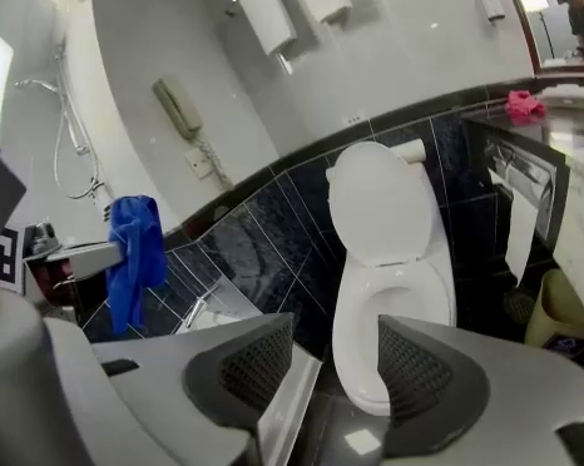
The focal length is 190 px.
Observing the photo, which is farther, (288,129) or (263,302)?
(288,129)

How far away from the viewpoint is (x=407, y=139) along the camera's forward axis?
0.590 meters

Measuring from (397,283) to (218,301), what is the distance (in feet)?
2.433

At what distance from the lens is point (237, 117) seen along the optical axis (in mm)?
730

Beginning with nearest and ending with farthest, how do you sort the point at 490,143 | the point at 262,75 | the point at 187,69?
the point at 490,143
the point at 187,69
the point at 262,75

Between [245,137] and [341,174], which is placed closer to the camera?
[341,174]

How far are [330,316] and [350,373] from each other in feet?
1.951

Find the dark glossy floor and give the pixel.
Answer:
[361, 441]

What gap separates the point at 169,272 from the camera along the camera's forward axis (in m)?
0.929

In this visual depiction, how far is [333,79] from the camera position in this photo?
0.585 m

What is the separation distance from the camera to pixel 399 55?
42.6 cm

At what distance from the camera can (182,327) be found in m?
1.104

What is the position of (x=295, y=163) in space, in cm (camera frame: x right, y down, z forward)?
(0.7, -33.7, 89.2)

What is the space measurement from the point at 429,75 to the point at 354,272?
803mm

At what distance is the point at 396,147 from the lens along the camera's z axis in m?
0.600

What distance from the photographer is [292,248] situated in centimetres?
88.3

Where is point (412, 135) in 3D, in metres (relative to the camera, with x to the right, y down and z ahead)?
(0.449, -0.378, 0.571)

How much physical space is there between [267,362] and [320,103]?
32.83 inches
